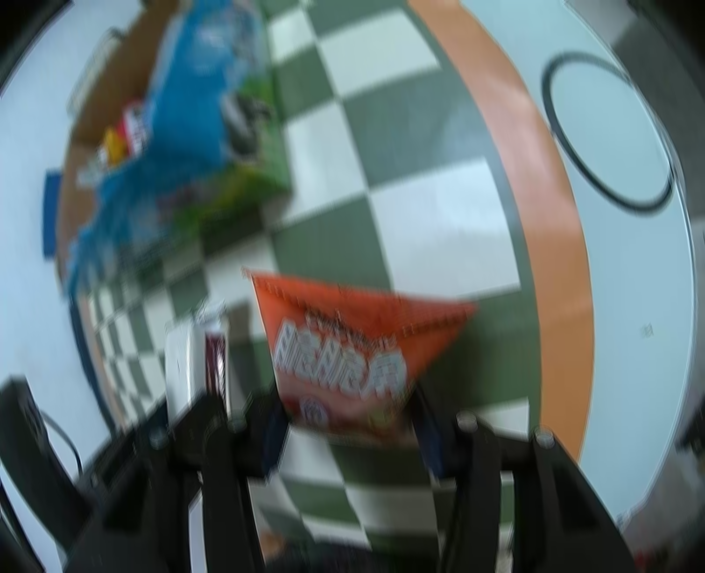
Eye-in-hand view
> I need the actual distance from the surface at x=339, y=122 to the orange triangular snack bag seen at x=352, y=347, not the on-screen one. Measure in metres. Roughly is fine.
about 0.15 m
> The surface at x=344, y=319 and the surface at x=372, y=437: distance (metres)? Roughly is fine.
about 0.04 m
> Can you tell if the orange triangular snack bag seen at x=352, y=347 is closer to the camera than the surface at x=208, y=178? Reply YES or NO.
YES
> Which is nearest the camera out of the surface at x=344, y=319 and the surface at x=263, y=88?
the surface at x=344, y=319
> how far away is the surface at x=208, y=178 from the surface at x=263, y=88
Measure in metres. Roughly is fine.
about 0.09 m
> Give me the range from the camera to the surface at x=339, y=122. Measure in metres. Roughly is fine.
about 0.15 m
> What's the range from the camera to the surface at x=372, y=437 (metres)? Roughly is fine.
about 0.09 m
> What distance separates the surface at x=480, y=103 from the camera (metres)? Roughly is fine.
about 0.12 m
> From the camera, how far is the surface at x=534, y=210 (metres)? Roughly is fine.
about 0.12 m
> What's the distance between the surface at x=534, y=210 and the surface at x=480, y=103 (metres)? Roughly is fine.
about 0.07 m
